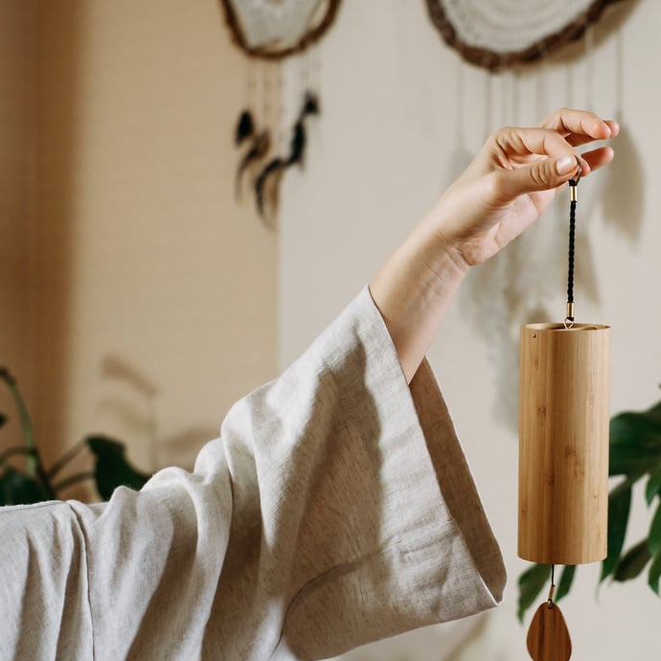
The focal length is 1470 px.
Q1. Does the bamboo cylinder fit in 8 centimetres of space side to side? (Y/N)
A1. Y

Q2. Compute the real length of the hanging string.
A2. approx. 11.8 centimetres

Q3. the hanging string, width
A3. approx. 0.5 centimetres

